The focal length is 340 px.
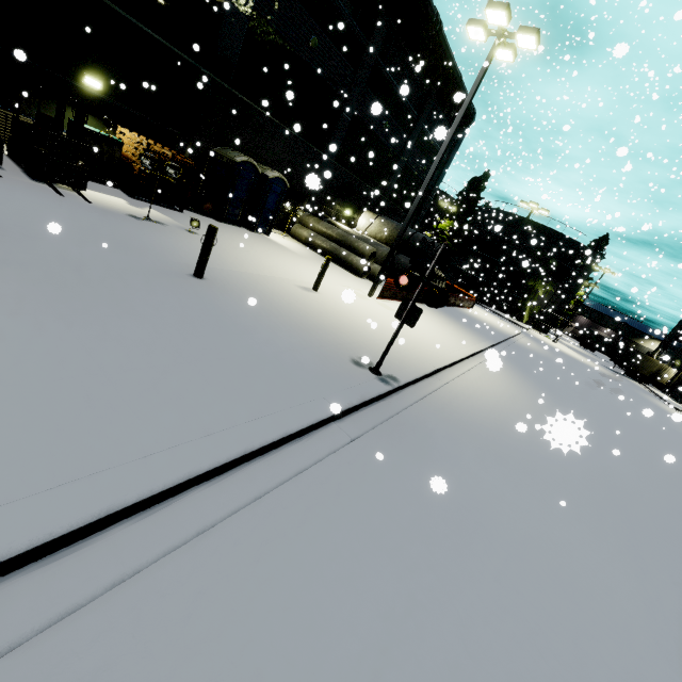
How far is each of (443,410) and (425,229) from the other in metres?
53.8

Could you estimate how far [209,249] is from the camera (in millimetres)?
7223

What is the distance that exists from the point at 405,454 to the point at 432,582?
200cm

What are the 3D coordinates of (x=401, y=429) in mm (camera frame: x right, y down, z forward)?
(1060, 1567, 6004)

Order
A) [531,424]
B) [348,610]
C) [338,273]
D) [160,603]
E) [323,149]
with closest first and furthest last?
[160,603]
[348,610]
[531,424]
[338,273]
[323,149]

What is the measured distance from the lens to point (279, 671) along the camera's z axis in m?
2.30

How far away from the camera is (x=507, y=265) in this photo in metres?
46.5

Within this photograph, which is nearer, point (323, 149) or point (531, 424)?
point (531, 424)

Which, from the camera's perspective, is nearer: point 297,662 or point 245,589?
point 297,662

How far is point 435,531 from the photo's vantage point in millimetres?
4137

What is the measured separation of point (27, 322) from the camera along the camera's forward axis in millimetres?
3824

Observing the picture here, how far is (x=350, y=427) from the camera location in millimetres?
5188

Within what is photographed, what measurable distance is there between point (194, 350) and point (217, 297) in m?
2.36

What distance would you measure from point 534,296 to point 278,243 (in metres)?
41.6

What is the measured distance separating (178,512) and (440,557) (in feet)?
9.28

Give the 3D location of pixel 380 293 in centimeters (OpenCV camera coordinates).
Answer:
(172, -204, 1464)

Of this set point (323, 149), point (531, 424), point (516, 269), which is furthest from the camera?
point (516, 269)

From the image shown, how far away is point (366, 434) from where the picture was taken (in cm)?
536

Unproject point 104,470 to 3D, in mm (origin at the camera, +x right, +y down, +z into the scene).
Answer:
(-1853, 1017, 2678)

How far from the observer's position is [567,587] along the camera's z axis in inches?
169

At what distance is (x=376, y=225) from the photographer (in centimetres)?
2436

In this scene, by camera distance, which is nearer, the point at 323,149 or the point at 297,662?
the point at 297,662

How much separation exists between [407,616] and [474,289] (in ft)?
166
